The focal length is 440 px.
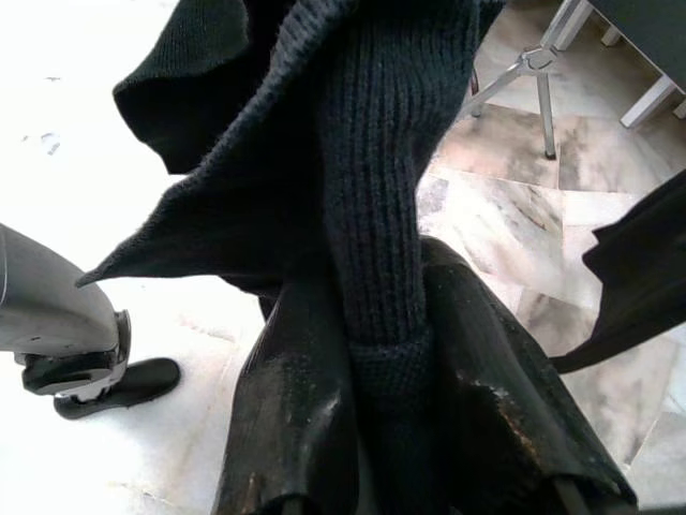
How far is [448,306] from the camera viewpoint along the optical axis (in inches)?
2.64

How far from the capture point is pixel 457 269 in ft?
0.240

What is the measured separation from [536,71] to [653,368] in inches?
27.37

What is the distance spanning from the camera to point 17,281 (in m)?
0.282

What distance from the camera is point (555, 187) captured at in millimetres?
1149

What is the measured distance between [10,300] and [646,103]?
1.533 metres

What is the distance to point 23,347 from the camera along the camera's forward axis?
32.7 centimetres

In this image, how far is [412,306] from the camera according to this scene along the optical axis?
64 mm

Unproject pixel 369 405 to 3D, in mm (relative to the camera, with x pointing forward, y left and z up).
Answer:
(66, -4, -23)

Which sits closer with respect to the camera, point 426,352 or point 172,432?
point 426,352

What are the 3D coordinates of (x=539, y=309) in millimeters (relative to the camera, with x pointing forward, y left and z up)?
(951, -438, -122)

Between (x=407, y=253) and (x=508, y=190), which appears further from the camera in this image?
(x=508, y=190)

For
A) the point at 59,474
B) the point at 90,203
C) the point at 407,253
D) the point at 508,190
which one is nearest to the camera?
the point at 407,253

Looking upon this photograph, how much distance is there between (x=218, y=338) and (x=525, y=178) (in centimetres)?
87.8

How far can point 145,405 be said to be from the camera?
2.325 feet

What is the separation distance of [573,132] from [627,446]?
871 mm

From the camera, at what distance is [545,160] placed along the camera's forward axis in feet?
3.925

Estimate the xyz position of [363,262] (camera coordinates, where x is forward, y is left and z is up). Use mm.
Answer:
(62, -3, -1)

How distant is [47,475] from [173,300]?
0.318 meters

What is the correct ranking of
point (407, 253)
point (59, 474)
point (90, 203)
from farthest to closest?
1. point (90, 203)
2. point (59, 474)
3. point (407, 253)

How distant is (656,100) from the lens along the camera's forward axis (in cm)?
121.6

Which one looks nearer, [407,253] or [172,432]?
[407,253]

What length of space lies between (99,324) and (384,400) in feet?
1.292
